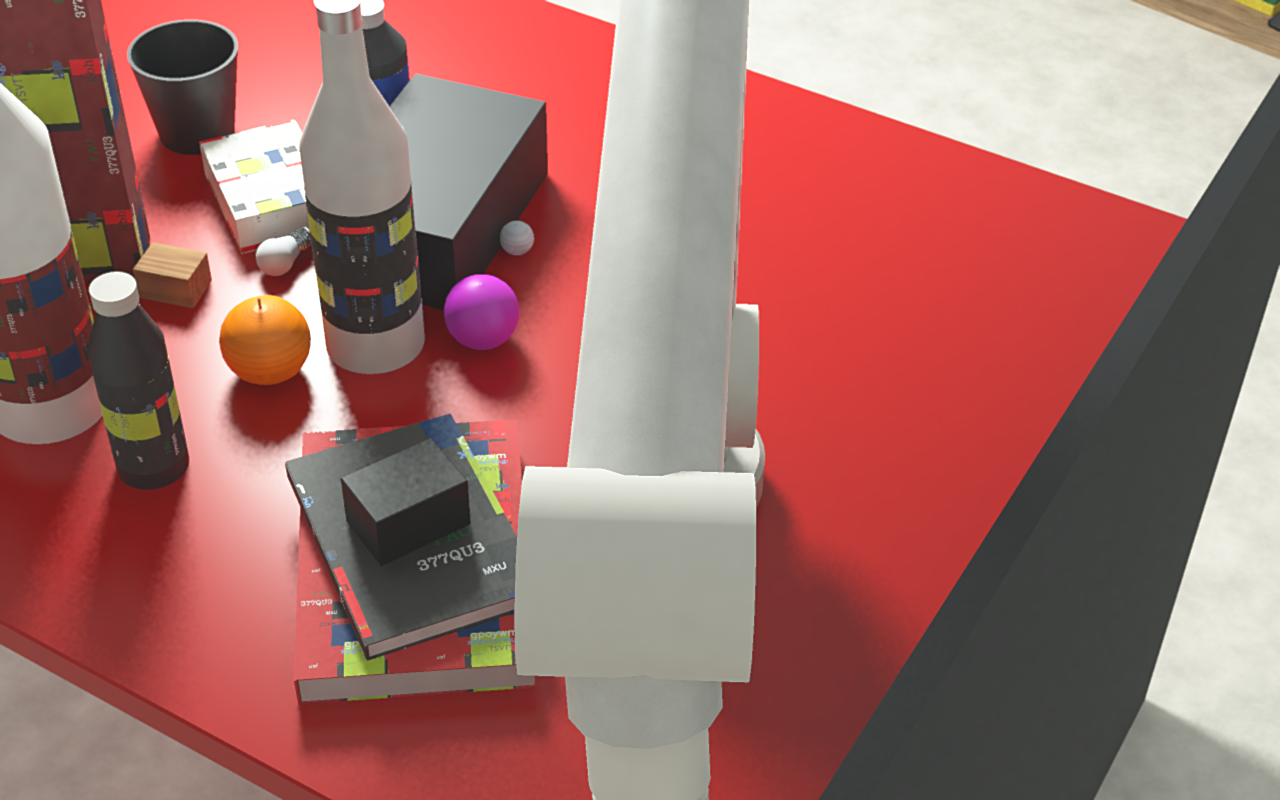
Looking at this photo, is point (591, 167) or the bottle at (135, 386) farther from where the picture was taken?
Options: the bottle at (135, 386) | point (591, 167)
point (591, 167)
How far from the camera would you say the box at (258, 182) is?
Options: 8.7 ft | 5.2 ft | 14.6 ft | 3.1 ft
5.2 ft
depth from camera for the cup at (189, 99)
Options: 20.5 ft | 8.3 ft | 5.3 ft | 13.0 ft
5.3 ft
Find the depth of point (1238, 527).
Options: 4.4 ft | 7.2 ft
7.2 ft
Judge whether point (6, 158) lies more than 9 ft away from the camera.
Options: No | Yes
No
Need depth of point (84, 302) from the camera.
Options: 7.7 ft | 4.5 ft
4.5 ft
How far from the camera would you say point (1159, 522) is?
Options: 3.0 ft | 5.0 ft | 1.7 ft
5.0 ft
